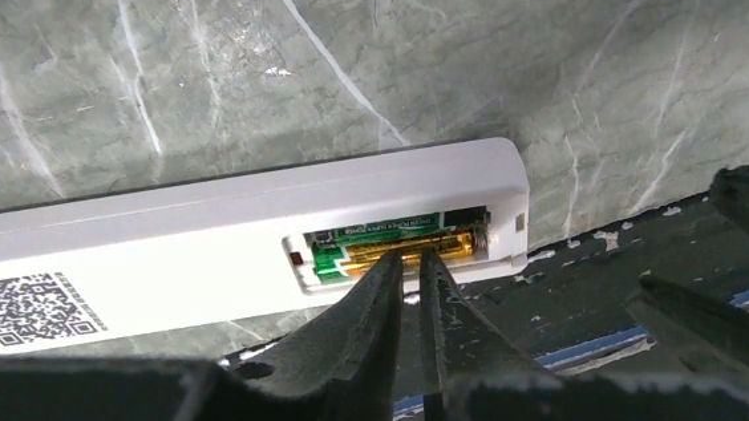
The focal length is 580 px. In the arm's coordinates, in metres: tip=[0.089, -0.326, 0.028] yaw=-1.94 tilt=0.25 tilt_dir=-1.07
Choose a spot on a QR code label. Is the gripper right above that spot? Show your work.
QR code label: pixel (29, 310)
Where the gripper would land: (400, 210)
Gap right in the picture ~ -0.097 m
Gap up in the picture ~ -0.005 m
Picture right, in the arm's axes = (cos(yaw), sin(yaw)) = (cos(-1.94), sin(-1.94)) = (-0.361, -0.933)
Picture up, in the arm's axes = (-sin(yaw), cos(yaw)) = (0.933, -0.361)
Move = gap right * picture right + gap up * picture up = -0.097 * (-0.361, -0.933) + (-0.005) * (0.933, -0.361) = (0.030, 0.092) m
Goal = tip + move = (0.089, -0.326) + (0.030, 0.092) = (0.119, -0.234) m
Length of the move = sqrt(0.030**2 + 0.092**2) = 0.097 m
Lined up (within 0.02 m)? 0.097 >= 0.02, so no
